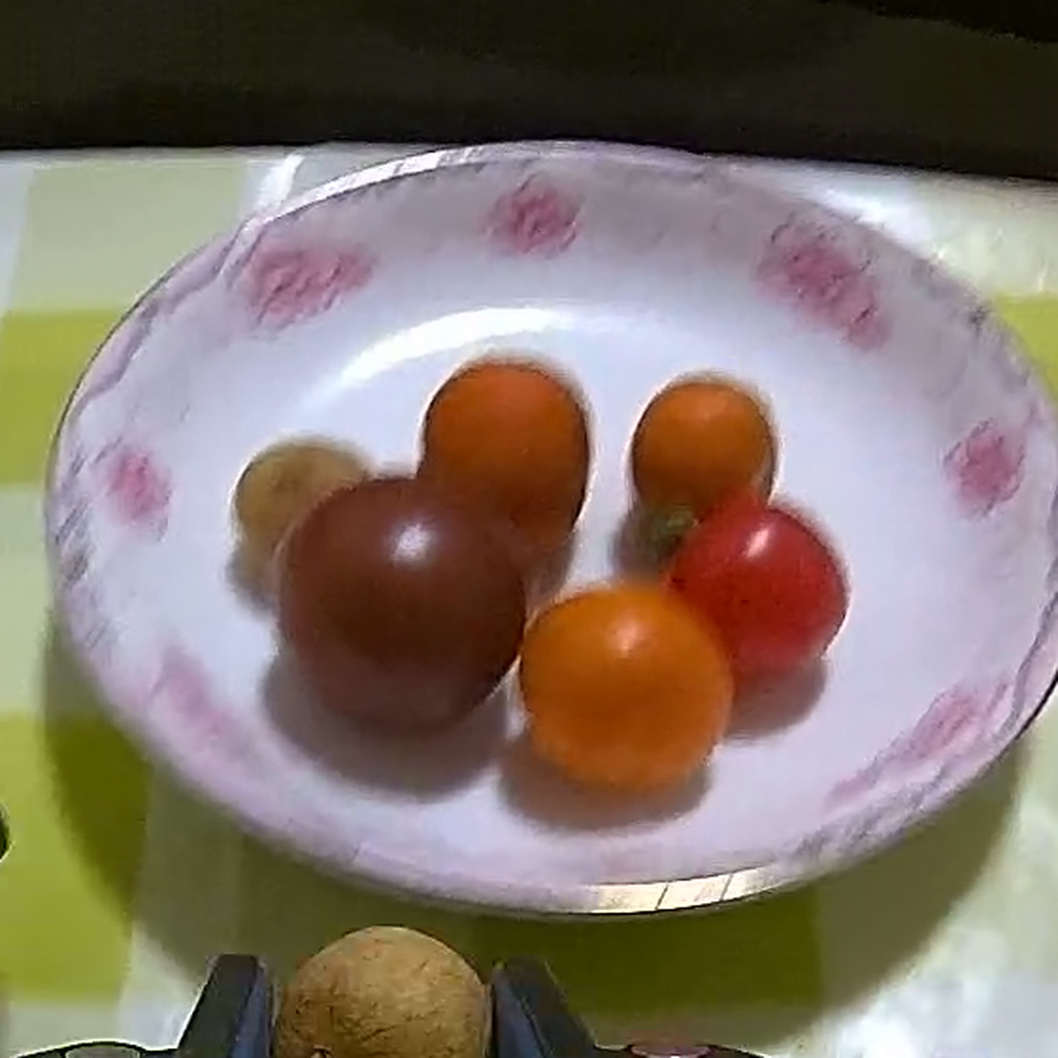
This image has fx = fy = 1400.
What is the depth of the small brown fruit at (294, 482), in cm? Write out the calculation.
True size ≈ 2.4 cm
Edge pixels: (238, 545), (329, 444)
Size in the image = sqrt((329 - 238)^2 + (545 - 444)^2) = 136 px
Depth = focal length * true size / size in the image = 1400 * 2.4 / 136 = 24.7 cm
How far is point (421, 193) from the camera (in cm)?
28.9
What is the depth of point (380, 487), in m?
0.22
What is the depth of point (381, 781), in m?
0.22
